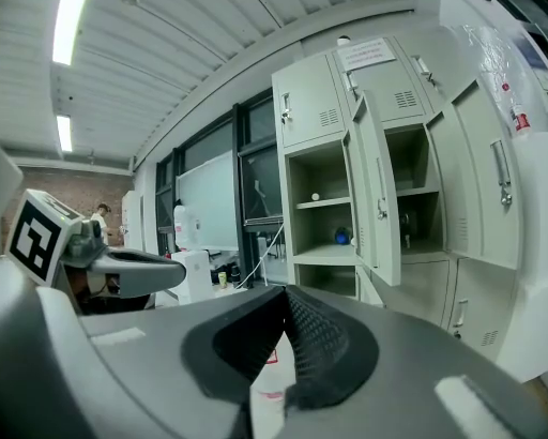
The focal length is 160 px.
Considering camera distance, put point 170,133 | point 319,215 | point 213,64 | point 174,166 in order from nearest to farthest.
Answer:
point 319,215
point 213,64
point 170,133
point 174,166

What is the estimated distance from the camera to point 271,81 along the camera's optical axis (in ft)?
4.724

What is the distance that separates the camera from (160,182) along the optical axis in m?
3.207

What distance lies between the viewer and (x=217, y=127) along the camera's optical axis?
2154mm

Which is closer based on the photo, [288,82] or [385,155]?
[385,155]

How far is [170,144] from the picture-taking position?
8.548 feet

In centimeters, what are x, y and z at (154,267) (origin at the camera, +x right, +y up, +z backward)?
(-12.5, -5.1, -14.9)

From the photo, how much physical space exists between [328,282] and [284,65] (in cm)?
194.0

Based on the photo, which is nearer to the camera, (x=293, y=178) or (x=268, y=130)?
(x=293, y=178)

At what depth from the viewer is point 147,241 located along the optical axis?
303.1cm

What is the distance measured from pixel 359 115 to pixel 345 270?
82.9cm

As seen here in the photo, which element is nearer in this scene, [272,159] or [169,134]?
[272,159]

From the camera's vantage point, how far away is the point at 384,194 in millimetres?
291

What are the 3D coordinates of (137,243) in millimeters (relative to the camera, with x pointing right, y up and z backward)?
(-2949, -561, -2980)

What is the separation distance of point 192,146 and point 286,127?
267.0 cm

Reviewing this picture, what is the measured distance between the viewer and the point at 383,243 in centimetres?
31.5

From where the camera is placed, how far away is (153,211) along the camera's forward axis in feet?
10.442

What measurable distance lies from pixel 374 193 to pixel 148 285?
1.459ft

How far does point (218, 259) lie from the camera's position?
2197 mm

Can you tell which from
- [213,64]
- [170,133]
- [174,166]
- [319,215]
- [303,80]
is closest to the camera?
[303,80]

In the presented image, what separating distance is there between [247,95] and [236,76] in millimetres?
296

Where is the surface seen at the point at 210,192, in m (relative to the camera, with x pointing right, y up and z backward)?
(-0.894, 0.372, -2.183)

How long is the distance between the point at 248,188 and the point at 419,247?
1.589 m
